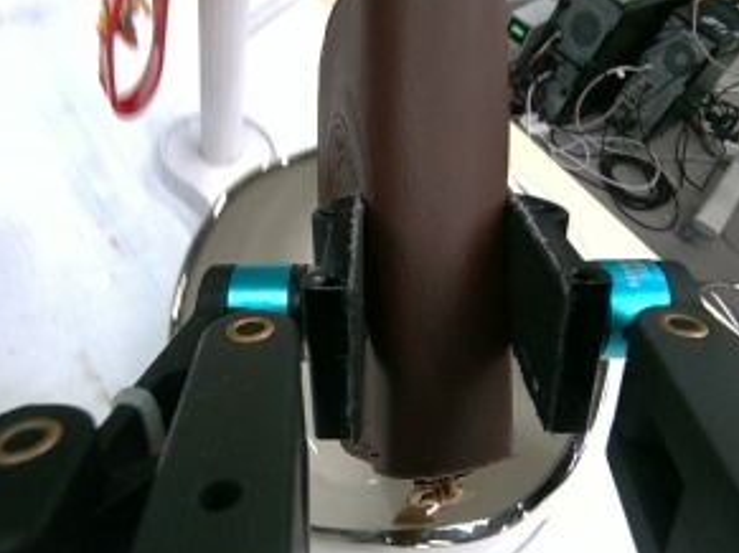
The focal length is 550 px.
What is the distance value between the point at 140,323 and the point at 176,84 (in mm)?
158

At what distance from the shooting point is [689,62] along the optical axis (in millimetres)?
1349

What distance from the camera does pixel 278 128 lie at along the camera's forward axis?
319 millimetres

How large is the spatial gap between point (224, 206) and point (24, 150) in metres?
0.163

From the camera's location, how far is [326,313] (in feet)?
0.271

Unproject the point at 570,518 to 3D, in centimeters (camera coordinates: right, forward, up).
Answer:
(8.4, 22.6, -10.1)

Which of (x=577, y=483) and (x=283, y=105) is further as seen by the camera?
(x=283, y=105)

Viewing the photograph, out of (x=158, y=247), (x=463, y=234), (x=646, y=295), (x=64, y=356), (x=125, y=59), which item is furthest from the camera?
(x=125, y=59)

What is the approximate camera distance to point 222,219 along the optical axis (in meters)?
0.172

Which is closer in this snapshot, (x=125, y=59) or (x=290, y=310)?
(x=290, y=310)

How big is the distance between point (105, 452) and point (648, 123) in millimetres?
1709

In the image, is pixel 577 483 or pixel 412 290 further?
pixel 577 483

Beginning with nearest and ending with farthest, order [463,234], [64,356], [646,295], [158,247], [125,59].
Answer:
1. [646,295]
2. [463,234]
3. [64,356]
4. [158,247]
5. [125,59]

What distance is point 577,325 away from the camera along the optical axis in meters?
0.082

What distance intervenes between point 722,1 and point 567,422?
5.890 ft

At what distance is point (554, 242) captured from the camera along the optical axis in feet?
0.300

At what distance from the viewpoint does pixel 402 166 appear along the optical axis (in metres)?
0.104

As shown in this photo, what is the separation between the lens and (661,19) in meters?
1.370

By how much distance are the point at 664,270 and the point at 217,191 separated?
218mm

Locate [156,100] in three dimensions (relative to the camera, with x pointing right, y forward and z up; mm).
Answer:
(-118, 311, 98)

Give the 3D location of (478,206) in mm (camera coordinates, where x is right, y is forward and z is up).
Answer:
(21, 104, 13)

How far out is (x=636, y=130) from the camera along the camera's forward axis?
5.033 feet

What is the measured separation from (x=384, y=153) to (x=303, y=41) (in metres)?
0.305
